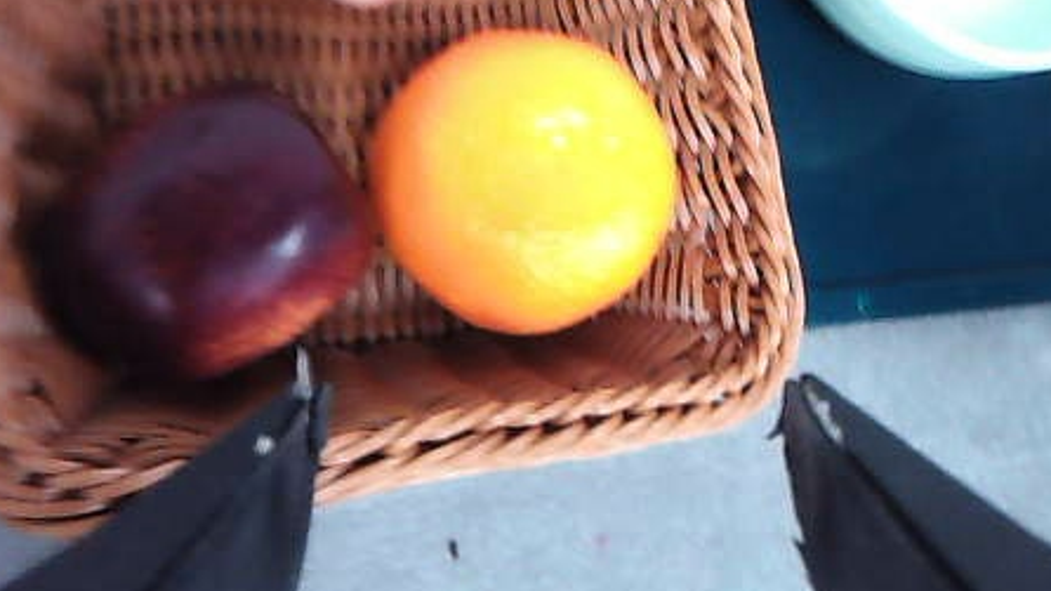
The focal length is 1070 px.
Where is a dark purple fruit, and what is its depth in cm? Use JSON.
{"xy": [213, 231], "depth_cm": 22.1}
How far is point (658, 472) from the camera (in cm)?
31.9
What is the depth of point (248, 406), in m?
0.243
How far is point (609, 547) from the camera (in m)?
0.307
